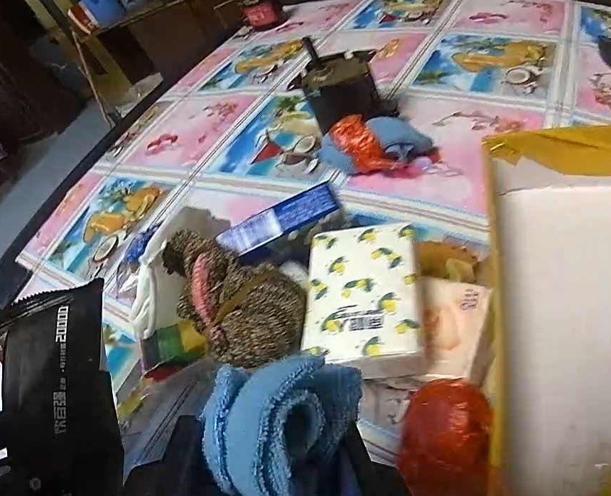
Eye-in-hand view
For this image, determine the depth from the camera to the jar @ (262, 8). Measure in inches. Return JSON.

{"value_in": 23.9}

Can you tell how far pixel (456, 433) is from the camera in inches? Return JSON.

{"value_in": 5.6}

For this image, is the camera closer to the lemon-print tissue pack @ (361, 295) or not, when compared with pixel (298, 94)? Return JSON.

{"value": true}

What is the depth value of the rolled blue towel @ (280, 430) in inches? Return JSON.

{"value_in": 3.6}

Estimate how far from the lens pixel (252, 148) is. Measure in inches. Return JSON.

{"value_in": 15.7}

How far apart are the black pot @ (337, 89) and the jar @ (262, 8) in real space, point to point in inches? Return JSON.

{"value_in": 15.8}

